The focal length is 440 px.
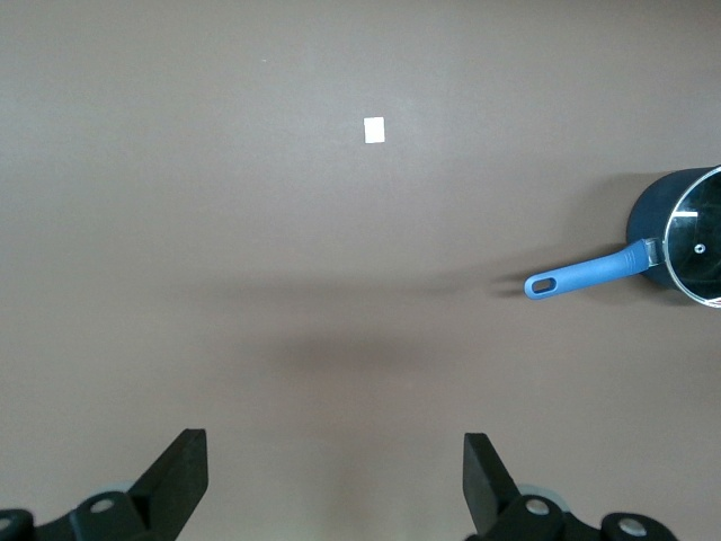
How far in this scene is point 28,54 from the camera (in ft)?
1.75

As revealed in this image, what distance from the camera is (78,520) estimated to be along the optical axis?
99 mm

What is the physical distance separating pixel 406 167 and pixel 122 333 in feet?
1.47

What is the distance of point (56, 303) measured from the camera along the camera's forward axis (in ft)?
1.94

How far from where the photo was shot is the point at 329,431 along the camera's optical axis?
0.63m

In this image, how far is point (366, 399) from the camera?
620mm

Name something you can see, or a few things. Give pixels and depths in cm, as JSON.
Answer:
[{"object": "small white tag", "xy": [374, 130], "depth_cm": 55.4}, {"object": "handle", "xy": [588, 275], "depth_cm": 51.5}, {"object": "pot", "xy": [683, 231], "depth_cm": 54.7}]

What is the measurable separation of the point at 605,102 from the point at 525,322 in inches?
11.94

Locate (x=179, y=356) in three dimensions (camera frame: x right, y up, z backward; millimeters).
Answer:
(-257, -113, -606)

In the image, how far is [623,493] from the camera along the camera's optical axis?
0.65 meters

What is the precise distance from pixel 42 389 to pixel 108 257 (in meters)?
0.22

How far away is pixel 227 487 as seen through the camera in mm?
644

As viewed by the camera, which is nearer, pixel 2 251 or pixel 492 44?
pixel 492 44

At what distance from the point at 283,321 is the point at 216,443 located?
211 millimetres

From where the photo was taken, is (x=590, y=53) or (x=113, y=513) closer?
(x=113, y=513)

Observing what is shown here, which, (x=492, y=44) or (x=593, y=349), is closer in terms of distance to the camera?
(x=492, y=44)

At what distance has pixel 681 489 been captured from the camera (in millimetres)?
652

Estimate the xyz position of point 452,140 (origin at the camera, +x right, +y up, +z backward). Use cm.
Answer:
(11.3, 17.3, -55.8)
